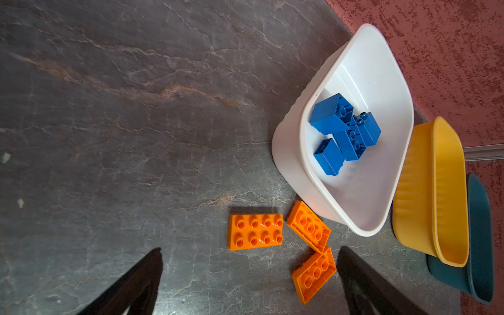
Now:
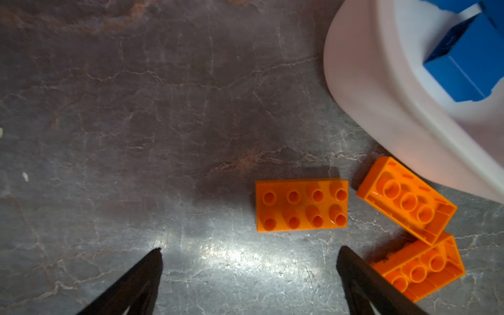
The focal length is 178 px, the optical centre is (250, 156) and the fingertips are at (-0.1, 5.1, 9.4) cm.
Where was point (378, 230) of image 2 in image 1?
[296, 248]
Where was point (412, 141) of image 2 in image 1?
[311, 193]
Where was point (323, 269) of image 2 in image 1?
[267, 279]
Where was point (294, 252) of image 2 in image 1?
[250, 267]
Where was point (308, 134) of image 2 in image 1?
[262, 185]
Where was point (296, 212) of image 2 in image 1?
[256, 234]
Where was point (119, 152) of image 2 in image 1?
[130, 187]
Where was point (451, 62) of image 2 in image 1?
[323, 156]
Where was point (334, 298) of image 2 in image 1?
[273, 301]
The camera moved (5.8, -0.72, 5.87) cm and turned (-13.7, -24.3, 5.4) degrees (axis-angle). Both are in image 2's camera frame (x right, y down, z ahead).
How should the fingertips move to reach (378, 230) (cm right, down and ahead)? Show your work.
In image 1: (296, 248)
Lens distortion: small, but non-square pixels can throw off triangulation
Depth by eye: about 13.8 cm
Right of the camera: about 10.0 cm
Down from the camera: about 5.4 cm
Offset = (right, down, depth) - fingertips = (10.0, 5.4, 13.8) - (-0.1, 5.1, 9.4) = (10.1, 0.3, 4.4) cm
Between the fingers? no
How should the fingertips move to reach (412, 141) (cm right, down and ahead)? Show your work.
In image 1: (311, 193)
Lens distortion: small
Without the rotation = (311, 193) rotated by (13.7, 24.3, -5.4) degrees = (417, 142)
Disparity in x = 417 - 412 = 5 px, too small to triangulate
Depth by eye: about 8.7 cm
Right of the camera = (x - centre x) * depth / focal length = (412 - 250) * 8.7 / 178 = 7.9 cm
Down from the camera = (y - centre y) * depth / focal length = (141 - 156) * 8.7 / 178 = -0.7 cm
Offset = (right, down, depth) - fingertips = (7.9, -0.7, 8.7) - (-0.1, 5.1, 9.4) = (8.0, -5.8, -0.7) cm
Between the fingers? no
